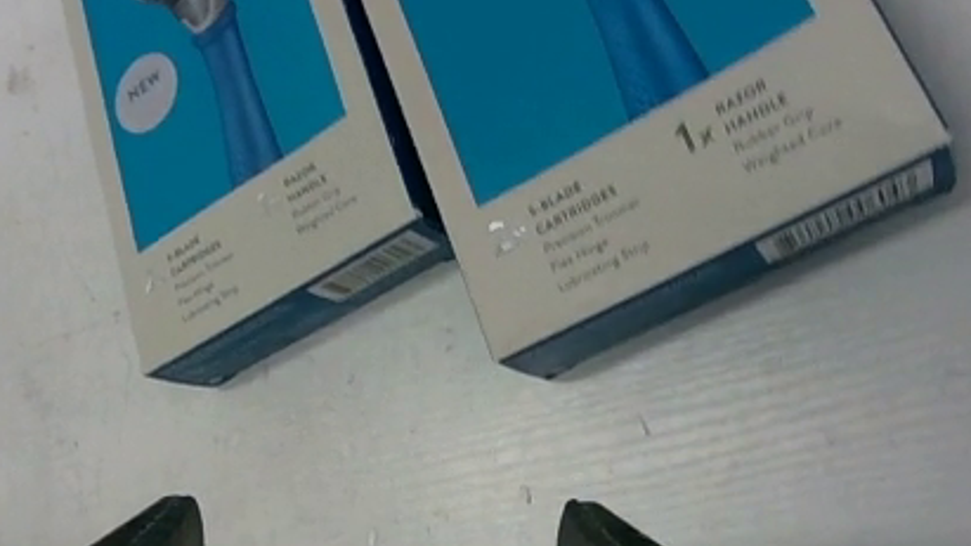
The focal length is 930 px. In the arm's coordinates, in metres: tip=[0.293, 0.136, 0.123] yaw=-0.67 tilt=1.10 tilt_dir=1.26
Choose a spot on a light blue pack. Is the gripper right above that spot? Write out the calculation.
Light blue pack: at (660, 91)
Spot straight below the gripper: (620, 505)
Gap right in the picture: about 0.024 m
Gap up in the picture: about 0.098 m
Picture right, in the arm's axes = (cos(yaw), sin(yaw)) = (cos(-0.67), sin(-0.67)) = (0.784, -0.621)
Picture up, in the arm's axes = (-sin(yaw), cos(yaw)) = (0.621, 0.784)
Move = gap right * picture right + gap up * picture up = 0.024 * (0.784, -0.621) + 0.098 * (0.621, 0.784) = (0.080, 0.062) m
Target = tip + move = (0.293, 0.136) + (0.080, 0.062) = (0.373, 0.198) m
Distance to move = sqrt(0.080^2 + 0.062^2) = 0.101 m
Lined up (within 0.02 m)? 0.101 >= 0.02, so no
